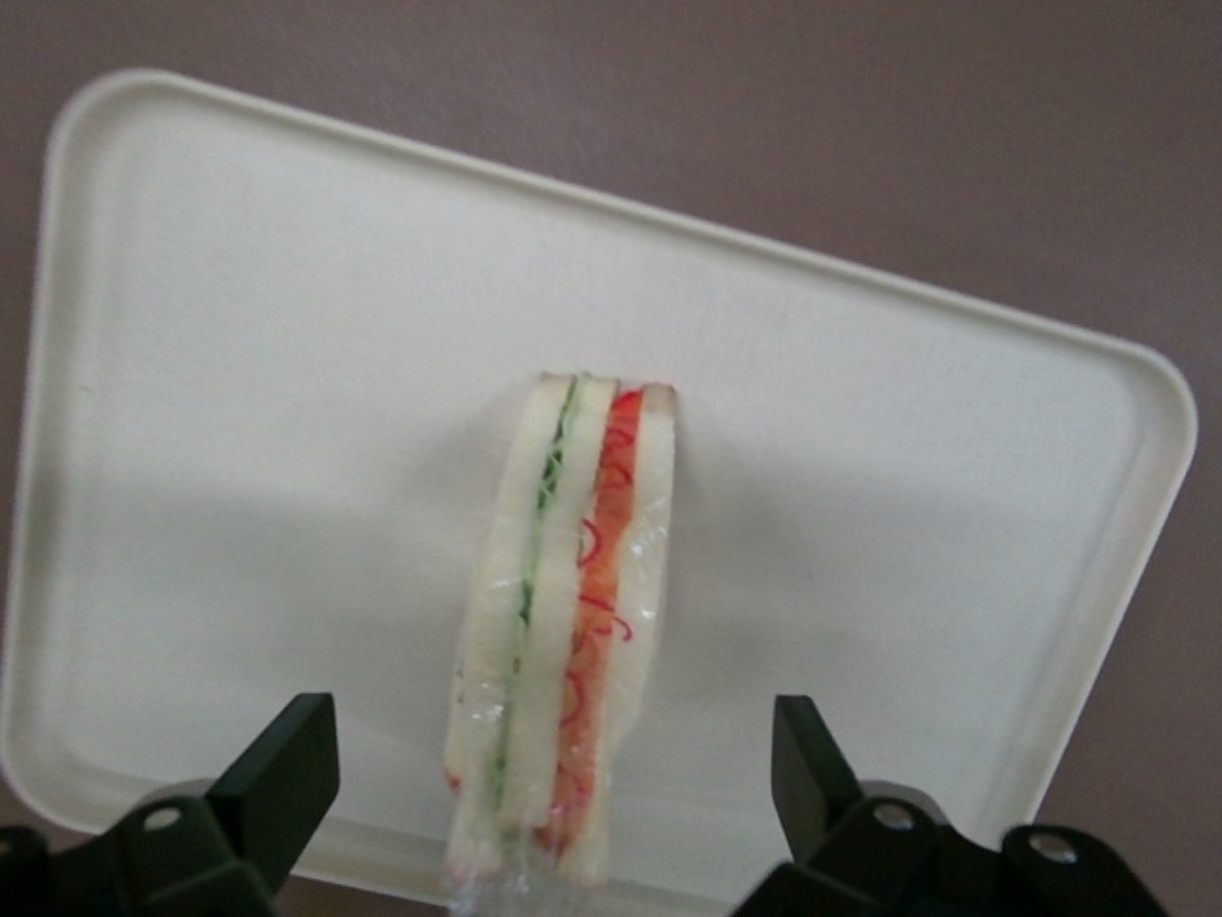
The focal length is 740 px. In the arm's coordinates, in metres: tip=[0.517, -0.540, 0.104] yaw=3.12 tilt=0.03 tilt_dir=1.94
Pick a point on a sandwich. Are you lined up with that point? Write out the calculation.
Sandwich: pixel (564, 610)
Spot straight below the gripper: (568, 638)
Gap right in the picture ≈ -0.001 m
Gap up in the picture ≈ 0.006 m
Picture right, in the arm's axes = (cos(yaw), sin(yaw)) = (cos(3.12), sin(3.12)) = (-1.000, 0.022)
Picture up, in the arm's axes = (-sin(yaw), cos(yaw)) = (-0.022, -1.000)
Move = gap right · picture right + gap up · picture up = -0.001 · (-1.000, 0.022) + 0.006 · (-0.022, -1.000) = (0.001, -0.006) m
New position = tip + move = (0.517, -0.540) + (0.001, -0.006) = (0.518, -0.546) m
Length of the move = √(0.001² + (-0.006)²) = 0.006 m
Lined up (within 0.02 m)? 0.006 < 0.02, so yes
